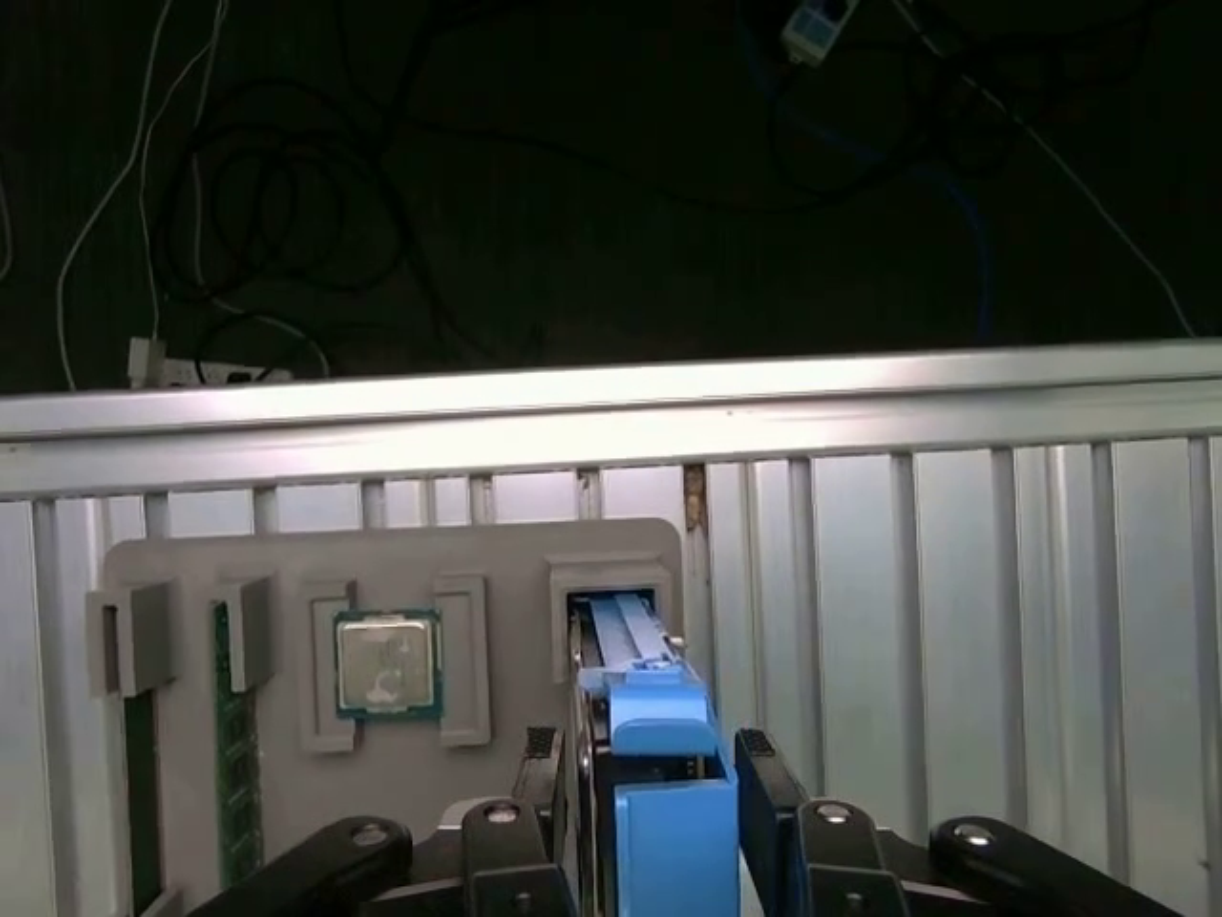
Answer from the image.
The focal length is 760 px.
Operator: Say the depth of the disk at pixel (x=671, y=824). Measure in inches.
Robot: ~4.8 inches
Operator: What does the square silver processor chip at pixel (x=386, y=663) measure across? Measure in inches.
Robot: ~1.4 inches
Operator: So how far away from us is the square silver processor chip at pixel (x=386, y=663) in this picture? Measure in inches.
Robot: ~10.2 inches
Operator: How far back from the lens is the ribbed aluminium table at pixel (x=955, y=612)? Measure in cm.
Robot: ~29.1 centimetres
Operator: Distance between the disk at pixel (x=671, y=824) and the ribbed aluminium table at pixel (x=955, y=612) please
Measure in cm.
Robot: ~21.0 centimetres
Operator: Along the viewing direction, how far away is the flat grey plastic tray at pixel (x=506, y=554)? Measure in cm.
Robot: ~27.5 centimetres
